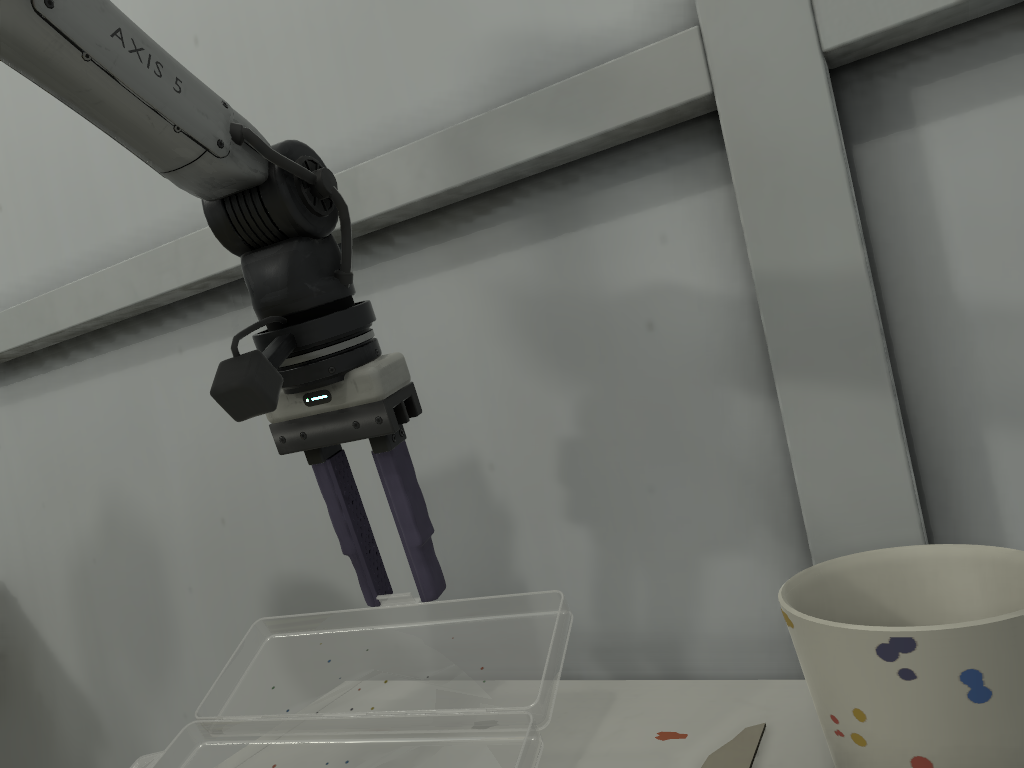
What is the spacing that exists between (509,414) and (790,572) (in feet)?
0.693

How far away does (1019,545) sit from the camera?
413 millimetres

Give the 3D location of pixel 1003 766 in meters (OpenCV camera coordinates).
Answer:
(0.167, 0.130, 0.261)

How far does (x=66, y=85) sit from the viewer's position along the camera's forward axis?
12.46 inches

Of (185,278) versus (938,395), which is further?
(185,278)

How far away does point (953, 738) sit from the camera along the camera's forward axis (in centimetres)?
26.3

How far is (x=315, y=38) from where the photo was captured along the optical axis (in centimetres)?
60.0

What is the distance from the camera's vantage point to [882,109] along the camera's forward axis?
1.395 feet

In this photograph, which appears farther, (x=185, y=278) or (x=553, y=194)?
(x=185, y=278)

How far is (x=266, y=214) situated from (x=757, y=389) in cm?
30.1

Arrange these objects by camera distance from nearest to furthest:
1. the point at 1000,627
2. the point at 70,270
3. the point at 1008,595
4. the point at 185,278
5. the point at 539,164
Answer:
1. the point at 1000,627
2. the point at 1008,595
3. the point at 539,164
4. the point at 185,278
5. the point at 70,270

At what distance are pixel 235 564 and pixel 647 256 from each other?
1.513 ft

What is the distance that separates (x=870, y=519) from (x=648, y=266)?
0.199m

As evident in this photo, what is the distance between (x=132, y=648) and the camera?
0.773m

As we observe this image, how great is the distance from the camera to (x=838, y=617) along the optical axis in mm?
350

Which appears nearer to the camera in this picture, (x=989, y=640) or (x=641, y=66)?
(x=989, y=640)

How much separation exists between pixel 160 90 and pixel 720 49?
291 mm

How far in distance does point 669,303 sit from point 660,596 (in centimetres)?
19.3

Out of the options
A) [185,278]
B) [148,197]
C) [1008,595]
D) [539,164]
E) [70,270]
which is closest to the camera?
[1008,595]

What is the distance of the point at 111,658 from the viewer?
2.594ft

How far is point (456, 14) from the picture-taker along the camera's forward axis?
0.542m

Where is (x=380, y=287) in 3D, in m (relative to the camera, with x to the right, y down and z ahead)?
(-0.101, -0.074, 0.593)

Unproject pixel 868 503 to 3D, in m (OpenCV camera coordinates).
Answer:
(0.192, 0.064, 0.414)
